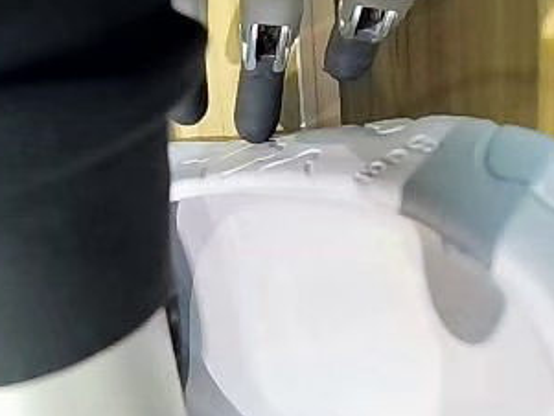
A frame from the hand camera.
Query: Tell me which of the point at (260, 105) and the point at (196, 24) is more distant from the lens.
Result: the point at (260, 105)
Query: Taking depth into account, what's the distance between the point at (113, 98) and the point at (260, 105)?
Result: approximately 0.128 metres
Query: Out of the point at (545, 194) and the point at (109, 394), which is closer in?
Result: the point at (109, 394)
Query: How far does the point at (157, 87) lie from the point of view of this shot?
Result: approximately 0.056 metres
